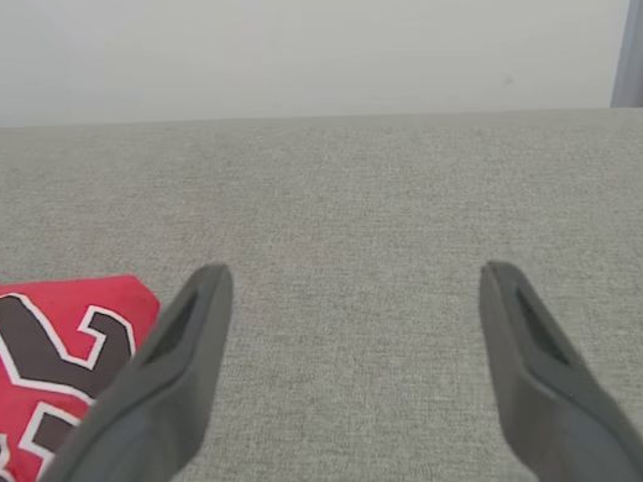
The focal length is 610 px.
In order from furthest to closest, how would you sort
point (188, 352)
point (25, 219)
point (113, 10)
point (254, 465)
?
1. point (113, 10)
2. point (25, 219)
3. point (254, 465)
4. point (188, 352)

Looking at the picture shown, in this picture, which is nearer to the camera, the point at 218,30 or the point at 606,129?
the point at 606,129

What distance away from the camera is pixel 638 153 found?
1.147ft

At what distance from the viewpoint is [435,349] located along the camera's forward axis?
24.3cm

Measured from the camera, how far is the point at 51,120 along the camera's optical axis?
643mm

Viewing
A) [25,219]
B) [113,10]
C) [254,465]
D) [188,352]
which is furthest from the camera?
[113,10]

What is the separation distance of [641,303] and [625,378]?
0.139 feet

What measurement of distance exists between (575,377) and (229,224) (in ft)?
0.83

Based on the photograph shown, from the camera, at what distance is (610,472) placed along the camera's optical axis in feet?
0.22

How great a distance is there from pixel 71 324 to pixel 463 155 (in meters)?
0.23

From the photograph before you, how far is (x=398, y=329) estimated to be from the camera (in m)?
0.25

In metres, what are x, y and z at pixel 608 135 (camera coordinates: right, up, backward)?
(0.179, 0.065, -0.370)

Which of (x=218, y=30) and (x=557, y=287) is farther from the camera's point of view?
(x=218, y=30)

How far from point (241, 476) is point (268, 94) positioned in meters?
0.46

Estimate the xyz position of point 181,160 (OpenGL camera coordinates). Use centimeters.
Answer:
(-8.6, 5.0, -37.7)

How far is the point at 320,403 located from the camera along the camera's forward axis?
23.1 centimetres

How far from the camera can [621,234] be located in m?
0.29

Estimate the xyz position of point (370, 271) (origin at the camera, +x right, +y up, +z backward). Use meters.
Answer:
(0.022, -0.014, -0.279)

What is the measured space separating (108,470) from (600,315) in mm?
224

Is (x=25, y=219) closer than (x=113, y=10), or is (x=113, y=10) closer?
(x=25, y=219)

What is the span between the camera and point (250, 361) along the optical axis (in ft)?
0.81

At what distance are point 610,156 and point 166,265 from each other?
255mm

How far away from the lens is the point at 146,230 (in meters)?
0.32
